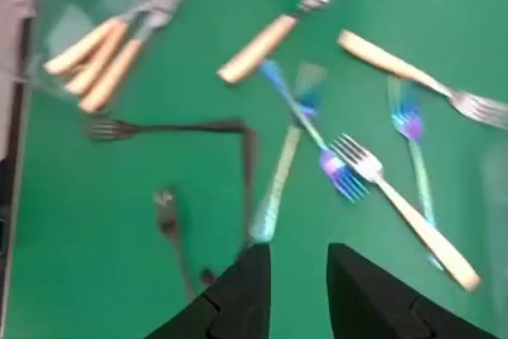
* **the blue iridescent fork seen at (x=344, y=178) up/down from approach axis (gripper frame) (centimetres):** down 9
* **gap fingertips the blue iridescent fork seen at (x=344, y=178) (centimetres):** 36
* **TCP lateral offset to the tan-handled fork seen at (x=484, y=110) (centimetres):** right 24
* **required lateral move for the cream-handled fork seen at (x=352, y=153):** right
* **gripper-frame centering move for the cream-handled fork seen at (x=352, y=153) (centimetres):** right 10 / down 7
